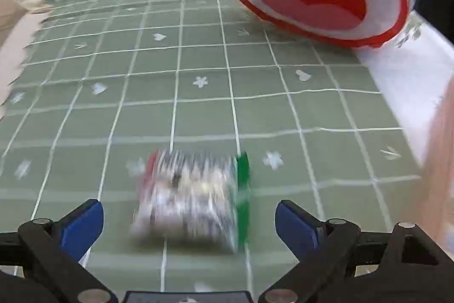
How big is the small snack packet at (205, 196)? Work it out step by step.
True span ≈ 7.1 cm
Edges: (139, 187), (248, 203)
Span in the image = √((248 − 139)² + (203 − 187)²) = 110 px
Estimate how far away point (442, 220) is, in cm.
10.6
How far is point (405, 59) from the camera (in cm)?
29.6
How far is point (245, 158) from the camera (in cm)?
21.7
